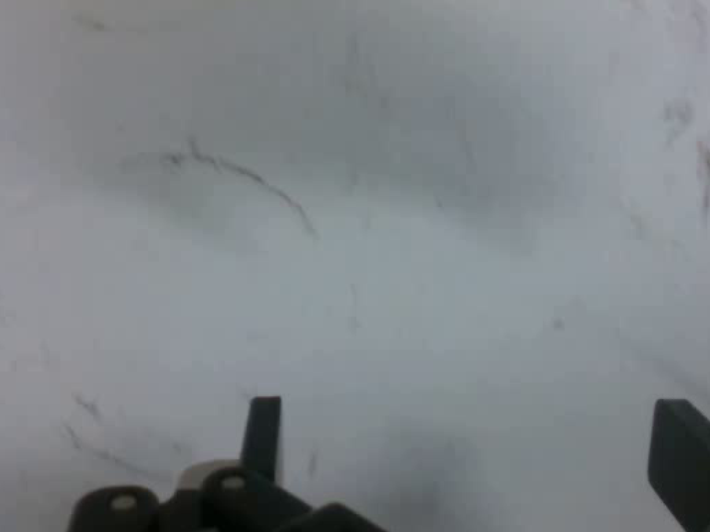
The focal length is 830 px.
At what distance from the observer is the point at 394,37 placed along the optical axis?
0.242m

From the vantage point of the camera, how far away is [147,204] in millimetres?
244

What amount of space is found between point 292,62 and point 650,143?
109mm

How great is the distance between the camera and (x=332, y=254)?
0.250 meters

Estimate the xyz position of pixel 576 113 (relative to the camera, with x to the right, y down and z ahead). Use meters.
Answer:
(0.065, -0.045, 0.249)

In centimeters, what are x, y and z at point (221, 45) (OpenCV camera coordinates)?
(-3.8, -6.3, 23.8)

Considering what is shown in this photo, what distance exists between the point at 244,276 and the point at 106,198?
1.84 inches

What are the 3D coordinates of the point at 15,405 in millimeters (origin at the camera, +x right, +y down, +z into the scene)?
(-104, 43, 251)

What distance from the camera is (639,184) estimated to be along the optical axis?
0.832 ft

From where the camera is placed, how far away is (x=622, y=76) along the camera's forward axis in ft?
0.815

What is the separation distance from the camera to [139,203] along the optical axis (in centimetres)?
24.4

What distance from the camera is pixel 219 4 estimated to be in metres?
0.237

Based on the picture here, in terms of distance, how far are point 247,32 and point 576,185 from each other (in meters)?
0.107

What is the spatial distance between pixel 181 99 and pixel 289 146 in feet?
0.111

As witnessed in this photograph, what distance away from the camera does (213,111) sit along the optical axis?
0.241 meters

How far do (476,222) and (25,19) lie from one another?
143 mm

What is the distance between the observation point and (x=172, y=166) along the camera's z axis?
0.243 metres

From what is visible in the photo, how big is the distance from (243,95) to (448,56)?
6.1 centimetres
